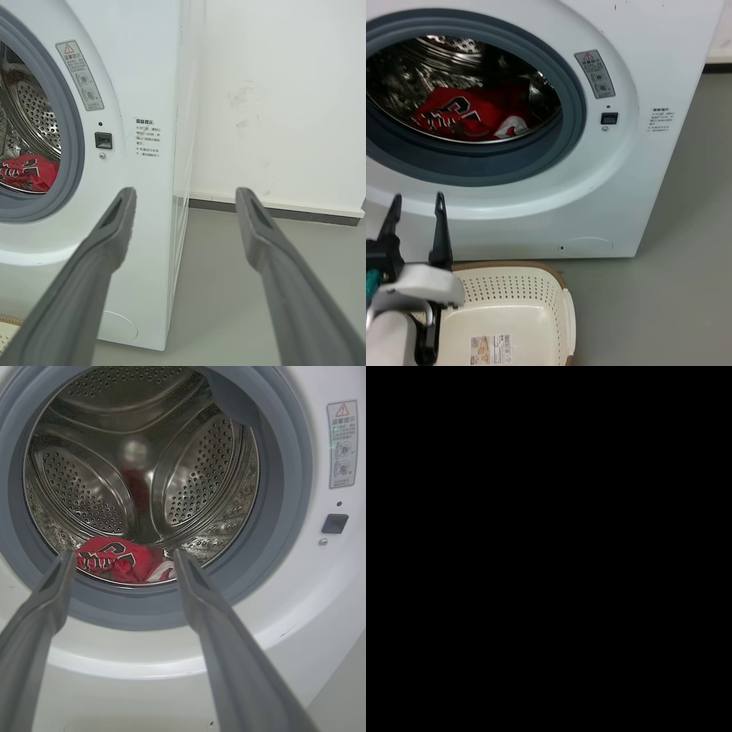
(1) How far away does the perforated steel drum at (x=82, y=489) sit from the point where this was shot?
Options: 113.2 cm | 17.6 cm | 32.8 cm | 60.9 cm
Solution: 60.9 cm
(2) Estimate depth: pixel (x=223, y=529).
Options: 63.6 cm | 35.4 cm | 204.7 cm | 114.1 cm
Solution: 63.6 cm
(3) how much further back is pixel (x=262, y=530) compared to pixel (x=282, y=425)
Options: 12.8 cm | 5.5 cm | 3.6 cm | 8.4 cm
Solution: 8.4 cm
